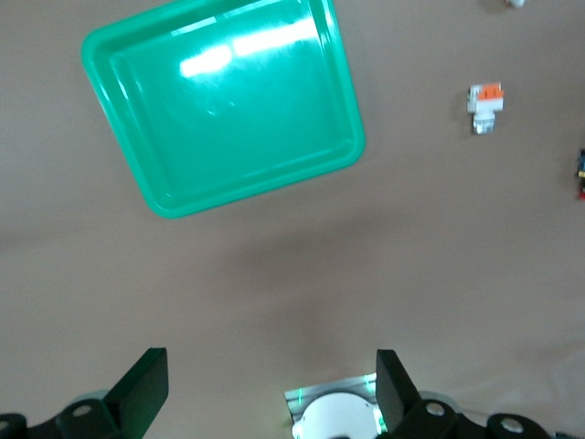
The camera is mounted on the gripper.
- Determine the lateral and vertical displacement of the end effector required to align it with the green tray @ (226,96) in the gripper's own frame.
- left: 8.8 cm, then up: 21.1 cm
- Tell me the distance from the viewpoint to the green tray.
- 49.8 cm
